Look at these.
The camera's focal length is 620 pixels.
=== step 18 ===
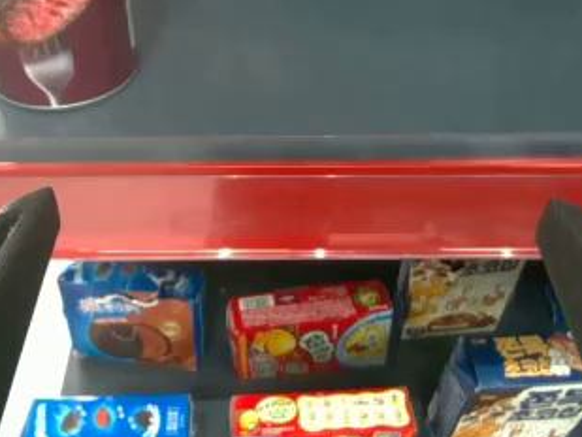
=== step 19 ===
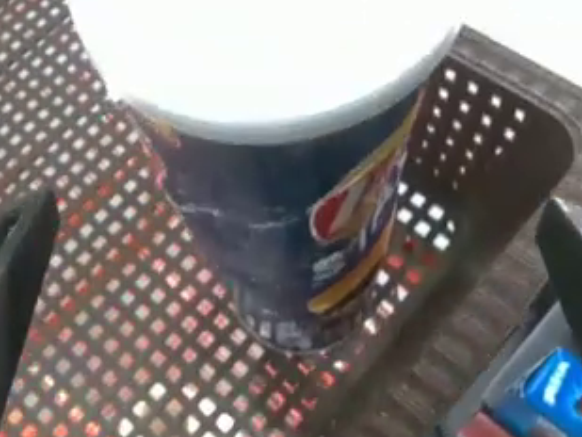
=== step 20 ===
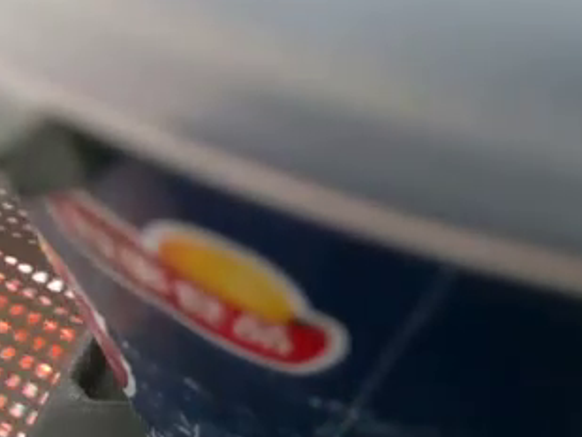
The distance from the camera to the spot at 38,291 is 0.317 m.
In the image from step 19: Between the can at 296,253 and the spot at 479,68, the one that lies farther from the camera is the spot at 479,68.
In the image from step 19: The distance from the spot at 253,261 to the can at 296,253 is 0.013 m.
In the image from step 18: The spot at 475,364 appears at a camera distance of 0.465 m.
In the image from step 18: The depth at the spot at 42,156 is 0.231 m.
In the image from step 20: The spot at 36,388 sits 0.293 m from the camera.
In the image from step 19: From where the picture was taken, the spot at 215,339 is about 0.292 m away.
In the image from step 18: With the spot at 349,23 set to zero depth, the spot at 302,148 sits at -0.063 m.
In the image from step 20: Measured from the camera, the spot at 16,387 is 0.293 m away.
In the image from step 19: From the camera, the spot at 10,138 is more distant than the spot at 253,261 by 0.186 m.
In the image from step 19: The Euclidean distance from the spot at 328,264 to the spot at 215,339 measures 0.147 m.
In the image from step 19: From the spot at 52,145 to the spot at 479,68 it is 0.227 m.
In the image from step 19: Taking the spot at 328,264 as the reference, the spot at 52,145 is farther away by 0.179 m.
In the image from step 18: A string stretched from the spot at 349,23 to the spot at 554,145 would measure 0.112 m.
